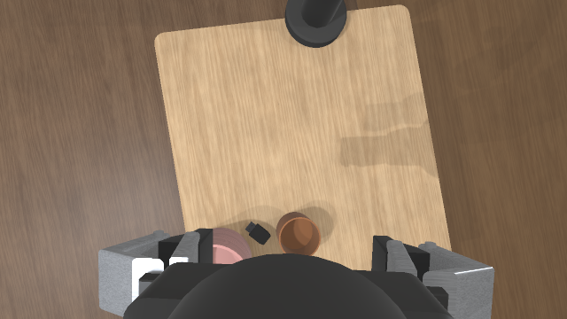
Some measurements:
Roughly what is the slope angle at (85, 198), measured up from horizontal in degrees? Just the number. 0
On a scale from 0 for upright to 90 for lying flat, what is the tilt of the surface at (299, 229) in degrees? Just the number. 90
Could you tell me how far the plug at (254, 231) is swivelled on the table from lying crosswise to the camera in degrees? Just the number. 39
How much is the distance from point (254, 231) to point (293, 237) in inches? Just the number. 2
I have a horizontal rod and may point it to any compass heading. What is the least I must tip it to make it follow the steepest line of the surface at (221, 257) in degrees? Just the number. 0
